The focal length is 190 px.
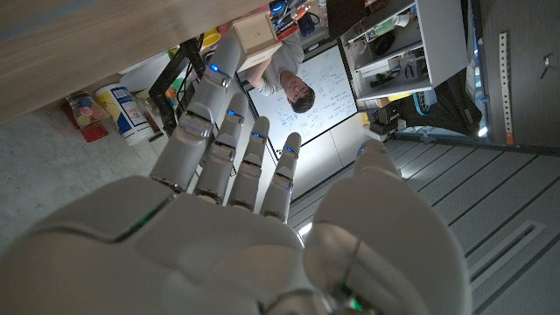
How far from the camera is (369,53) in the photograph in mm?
2227

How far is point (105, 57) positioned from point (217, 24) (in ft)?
0.893

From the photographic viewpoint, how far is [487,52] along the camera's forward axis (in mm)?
1552

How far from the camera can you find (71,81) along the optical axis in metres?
0.442

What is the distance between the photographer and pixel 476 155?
1.860 metres

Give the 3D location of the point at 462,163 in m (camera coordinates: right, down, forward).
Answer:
(1.787, 0.008, 1.860)

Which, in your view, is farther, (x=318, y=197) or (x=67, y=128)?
(x=318, y=197)

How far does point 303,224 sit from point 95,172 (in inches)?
72.39

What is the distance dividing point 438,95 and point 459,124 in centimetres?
33.3

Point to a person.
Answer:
[294,86]

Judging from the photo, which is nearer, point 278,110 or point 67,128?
point 67,128

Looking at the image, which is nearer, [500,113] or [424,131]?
[500,113]

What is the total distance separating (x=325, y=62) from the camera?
6.997ft

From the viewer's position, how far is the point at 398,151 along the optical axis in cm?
247.8

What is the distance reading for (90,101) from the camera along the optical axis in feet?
2.251

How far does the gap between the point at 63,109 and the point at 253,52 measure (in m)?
0.718

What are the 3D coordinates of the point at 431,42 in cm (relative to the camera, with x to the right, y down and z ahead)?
(121.5, -86.4, 151.3)

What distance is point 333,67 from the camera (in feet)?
7.109
